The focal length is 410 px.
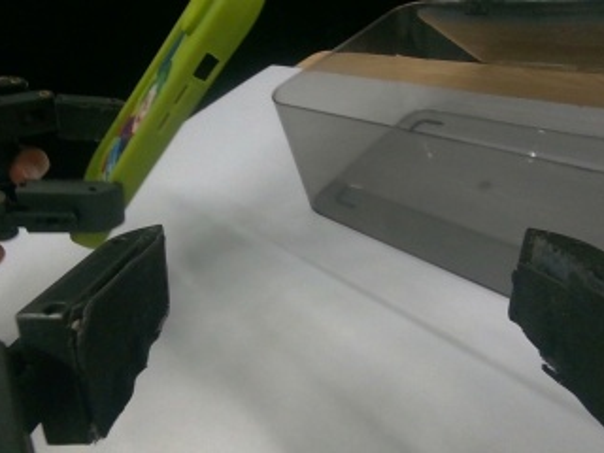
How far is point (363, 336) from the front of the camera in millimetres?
237

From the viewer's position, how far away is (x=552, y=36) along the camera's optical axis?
0.29 metres

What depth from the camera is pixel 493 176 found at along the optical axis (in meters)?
0.18

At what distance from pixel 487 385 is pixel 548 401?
2.5cm

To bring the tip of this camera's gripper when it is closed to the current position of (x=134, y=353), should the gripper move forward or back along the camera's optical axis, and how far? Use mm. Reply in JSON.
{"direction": "back", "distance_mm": 37}

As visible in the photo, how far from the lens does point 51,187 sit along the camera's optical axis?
168mm

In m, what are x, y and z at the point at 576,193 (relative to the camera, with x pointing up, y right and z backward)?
(0.013, 0.108, -0.162)

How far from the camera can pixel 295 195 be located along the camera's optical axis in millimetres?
353

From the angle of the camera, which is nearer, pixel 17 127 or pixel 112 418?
pixel 112 418

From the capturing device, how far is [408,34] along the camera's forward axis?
34.9 centimetres

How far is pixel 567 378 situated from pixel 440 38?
13.09 inches

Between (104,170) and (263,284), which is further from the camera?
(263,284)

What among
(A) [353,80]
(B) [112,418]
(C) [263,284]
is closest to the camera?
(B) [112,418]

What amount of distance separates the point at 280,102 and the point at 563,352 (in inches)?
8.68

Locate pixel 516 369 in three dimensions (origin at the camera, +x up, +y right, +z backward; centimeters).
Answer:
(-7.0, 10.5, -20.2)

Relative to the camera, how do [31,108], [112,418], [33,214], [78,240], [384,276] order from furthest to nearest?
[384,276] → [31,108] → [78,240] → [33,214] → [112,418]

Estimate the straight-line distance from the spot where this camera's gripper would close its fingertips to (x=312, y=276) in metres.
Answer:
0.17

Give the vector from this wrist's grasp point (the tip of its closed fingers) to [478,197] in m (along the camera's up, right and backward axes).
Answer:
(0.021, 0.077, -0.086)

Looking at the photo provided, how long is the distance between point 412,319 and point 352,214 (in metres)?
0.09

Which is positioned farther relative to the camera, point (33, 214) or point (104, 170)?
point (104, 170)

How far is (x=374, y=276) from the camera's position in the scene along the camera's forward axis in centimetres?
26.6

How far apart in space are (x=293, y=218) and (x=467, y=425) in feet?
0.63

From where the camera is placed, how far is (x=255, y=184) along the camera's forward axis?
0.38 m

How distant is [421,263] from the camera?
0.864 ft

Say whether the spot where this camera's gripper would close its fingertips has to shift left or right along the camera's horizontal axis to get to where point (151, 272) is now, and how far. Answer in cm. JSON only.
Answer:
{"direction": "left", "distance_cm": 3.8}

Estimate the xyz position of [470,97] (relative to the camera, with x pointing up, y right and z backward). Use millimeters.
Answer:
(118, 154, -375)

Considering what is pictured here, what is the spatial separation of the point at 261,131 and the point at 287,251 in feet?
0.65
